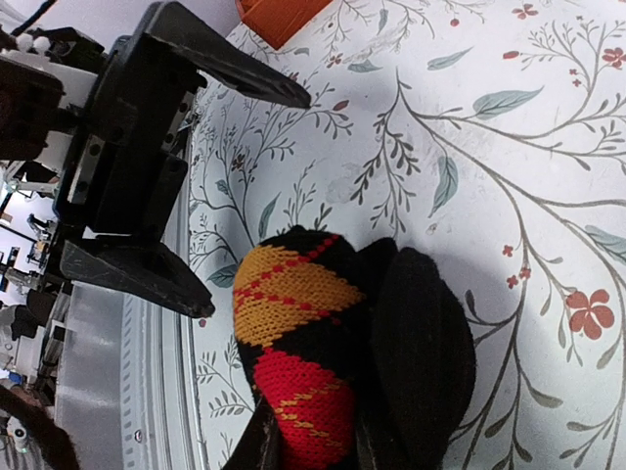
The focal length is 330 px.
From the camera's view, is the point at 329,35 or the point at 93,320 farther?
the point at 93,320

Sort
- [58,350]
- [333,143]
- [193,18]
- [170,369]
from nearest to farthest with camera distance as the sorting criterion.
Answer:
[193,18] < [333,143] < [170,369] < [58,350]

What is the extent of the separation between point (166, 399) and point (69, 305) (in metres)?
0.574

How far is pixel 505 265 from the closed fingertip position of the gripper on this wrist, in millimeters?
73

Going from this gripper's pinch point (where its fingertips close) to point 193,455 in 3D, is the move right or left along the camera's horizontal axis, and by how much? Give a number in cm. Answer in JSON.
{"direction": "left", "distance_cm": 7.1}

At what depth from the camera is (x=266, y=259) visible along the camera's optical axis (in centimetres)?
9.5

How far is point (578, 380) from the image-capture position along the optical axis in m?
0.066

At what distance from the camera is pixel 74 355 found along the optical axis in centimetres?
40.8

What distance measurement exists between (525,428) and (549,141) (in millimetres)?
96

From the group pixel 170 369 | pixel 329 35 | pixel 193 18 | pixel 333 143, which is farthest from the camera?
pixel 329 35

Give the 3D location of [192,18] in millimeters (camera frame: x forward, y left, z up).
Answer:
(113, 51, 89)

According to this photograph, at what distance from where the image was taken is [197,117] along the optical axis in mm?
369

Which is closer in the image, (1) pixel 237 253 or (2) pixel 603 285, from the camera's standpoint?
(2) pixel 603 285

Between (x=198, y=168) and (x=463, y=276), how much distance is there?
10.39 inches

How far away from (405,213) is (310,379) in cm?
7.8

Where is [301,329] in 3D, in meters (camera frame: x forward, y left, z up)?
(0.083, 0.003, -0.025)

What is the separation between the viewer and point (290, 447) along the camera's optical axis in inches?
2.48

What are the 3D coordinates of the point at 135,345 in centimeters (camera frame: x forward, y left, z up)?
(24.9, 15.5, -9.7)

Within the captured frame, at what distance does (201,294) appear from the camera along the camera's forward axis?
0.470 ft

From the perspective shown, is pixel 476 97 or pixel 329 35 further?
pixel 329 35

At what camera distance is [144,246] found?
0.162m

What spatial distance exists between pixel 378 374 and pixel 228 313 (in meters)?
0.118

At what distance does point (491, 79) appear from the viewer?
0.123 m

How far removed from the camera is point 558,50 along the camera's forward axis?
0.103 m

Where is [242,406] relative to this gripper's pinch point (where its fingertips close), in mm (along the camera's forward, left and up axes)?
(52, 37, -33)

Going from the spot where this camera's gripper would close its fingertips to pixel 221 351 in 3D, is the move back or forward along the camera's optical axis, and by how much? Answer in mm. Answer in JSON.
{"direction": "forward", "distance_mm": 78}

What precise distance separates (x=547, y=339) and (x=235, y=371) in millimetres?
141
